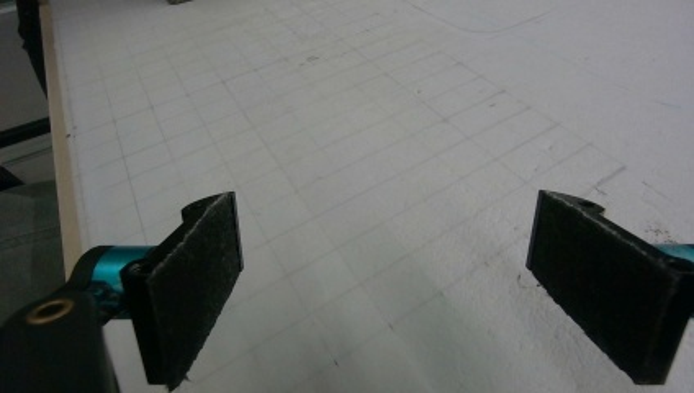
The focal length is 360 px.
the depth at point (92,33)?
It's about 304 millimeters away.
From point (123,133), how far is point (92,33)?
About 160 millimeters, straight-line.
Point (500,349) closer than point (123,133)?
Yes.
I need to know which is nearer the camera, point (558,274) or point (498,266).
point (558,274)
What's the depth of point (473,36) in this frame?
It's roughly 261 millimeters from the lens.
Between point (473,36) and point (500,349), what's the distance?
My estimate is 223 millimeters.
